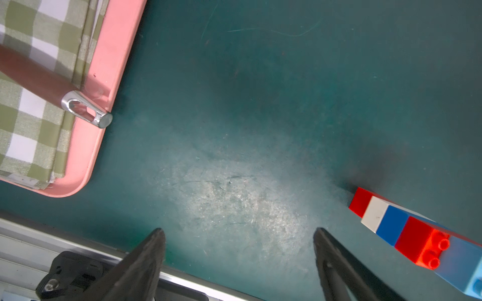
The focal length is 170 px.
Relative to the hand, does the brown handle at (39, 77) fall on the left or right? Confirmed: left.
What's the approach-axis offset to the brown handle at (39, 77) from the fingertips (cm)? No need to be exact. Something like 10 centimeters.
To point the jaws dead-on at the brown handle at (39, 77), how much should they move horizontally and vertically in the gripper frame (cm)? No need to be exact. The gripper should go 18 centimeters to the left and 7 centimeters up.
